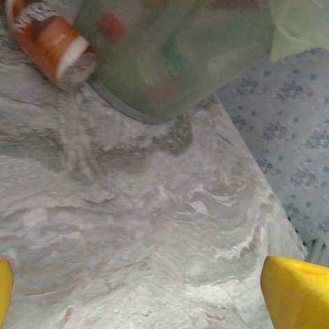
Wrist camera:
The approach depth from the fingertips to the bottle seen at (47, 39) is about 9.5 inches.
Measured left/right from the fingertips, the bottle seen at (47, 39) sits 3.5 inches to the left.
